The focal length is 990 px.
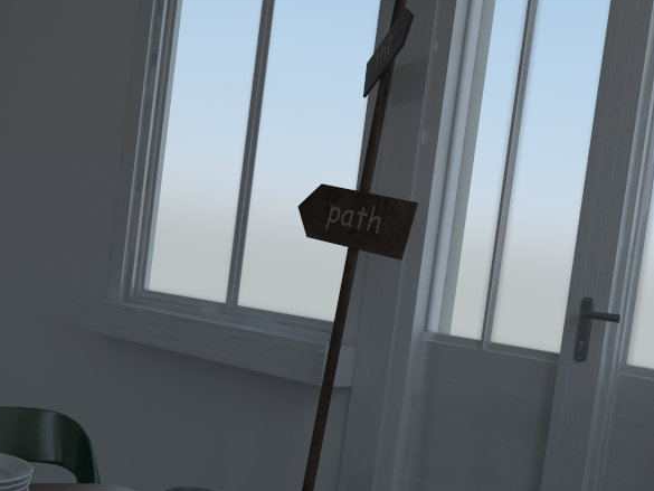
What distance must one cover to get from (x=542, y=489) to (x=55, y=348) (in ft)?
8.60

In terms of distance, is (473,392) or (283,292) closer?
(473,392)

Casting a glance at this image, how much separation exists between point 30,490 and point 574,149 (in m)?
1.76

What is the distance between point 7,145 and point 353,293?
2.54 m

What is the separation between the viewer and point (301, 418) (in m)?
3.42

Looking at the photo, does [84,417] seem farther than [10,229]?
No

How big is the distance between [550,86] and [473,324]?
2.41 ft

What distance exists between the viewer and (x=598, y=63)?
2.87m

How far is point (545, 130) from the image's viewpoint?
9.71 feet

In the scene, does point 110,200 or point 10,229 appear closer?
point 110,200

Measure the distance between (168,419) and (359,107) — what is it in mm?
1463

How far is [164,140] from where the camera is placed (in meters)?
4.23

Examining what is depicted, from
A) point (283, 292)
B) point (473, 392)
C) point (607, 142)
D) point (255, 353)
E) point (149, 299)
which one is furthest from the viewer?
point (149, 299)

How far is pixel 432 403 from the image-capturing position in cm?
310

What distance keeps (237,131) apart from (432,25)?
1016 millimetres

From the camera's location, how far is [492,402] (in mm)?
2950

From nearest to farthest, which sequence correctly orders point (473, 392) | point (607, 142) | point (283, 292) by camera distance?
1. point (607, 142)
2. point (473, 392)
3. point (283, 292)

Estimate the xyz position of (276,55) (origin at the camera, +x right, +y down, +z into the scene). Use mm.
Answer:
(-191, -711, 3800)

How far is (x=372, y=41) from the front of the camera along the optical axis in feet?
11.4

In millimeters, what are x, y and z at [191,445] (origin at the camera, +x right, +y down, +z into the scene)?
(-529, 782, 3813)

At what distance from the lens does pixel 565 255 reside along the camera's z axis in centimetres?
286

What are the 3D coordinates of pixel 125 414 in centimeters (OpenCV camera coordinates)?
(-85, 71, 413)

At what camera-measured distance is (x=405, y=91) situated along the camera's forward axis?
324 centimetres
